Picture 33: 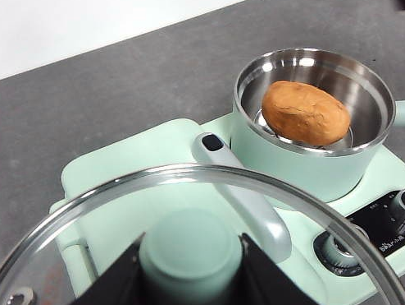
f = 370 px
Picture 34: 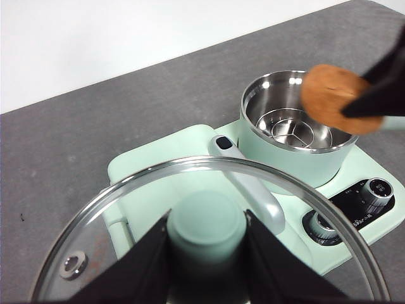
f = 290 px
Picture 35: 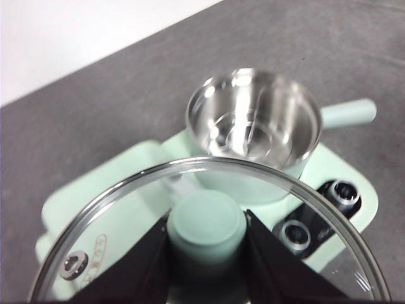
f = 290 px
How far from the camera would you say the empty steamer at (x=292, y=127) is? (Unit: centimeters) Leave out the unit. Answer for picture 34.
44.0
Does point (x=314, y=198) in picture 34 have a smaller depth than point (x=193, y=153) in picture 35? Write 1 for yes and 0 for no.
1
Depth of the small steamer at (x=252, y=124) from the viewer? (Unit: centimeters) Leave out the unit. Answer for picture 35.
40.1
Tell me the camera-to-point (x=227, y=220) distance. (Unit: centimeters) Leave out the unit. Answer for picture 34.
9.8
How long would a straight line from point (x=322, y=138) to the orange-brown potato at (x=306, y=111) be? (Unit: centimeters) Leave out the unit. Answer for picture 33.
3.1
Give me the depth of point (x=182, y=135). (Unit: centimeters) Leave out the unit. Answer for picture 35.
42.8
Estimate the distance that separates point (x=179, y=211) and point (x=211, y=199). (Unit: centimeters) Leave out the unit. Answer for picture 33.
25.4
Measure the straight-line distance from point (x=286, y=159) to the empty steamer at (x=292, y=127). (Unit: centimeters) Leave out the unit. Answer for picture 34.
10.8
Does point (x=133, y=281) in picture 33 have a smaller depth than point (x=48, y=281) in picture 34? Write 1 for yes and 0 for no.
1
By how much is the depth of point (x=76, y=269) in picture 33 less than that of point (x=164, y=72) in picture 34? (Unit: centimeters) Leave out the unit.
35.2
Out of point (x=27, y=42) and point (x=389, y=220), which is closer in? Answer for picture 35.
point (x=389, y=220)
